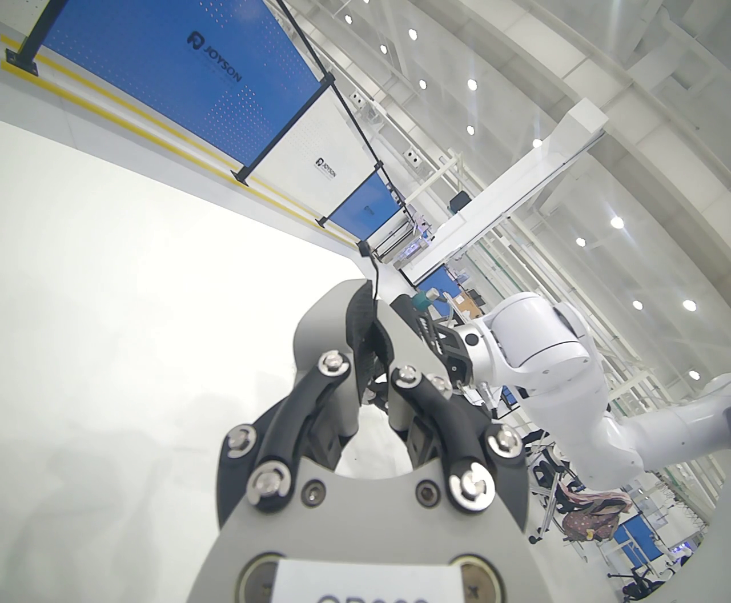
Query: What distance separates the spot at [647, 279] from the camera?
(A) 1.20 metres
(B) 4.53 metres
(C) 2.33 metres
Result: B
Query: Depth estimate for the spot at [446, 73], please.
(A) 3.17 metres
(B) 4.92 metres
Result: B
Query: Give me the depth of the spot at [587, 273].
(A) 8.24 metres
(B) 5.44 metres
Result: B
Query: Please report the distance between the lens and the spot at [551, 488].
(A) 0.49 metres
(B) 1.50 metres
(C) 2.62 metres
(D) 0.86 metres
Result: C
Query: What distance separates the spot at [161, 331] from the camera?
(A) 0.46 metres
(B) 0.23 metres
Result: B
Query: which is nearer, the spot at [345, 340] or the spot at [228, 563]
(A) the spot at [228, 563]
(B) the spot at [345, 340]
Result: A
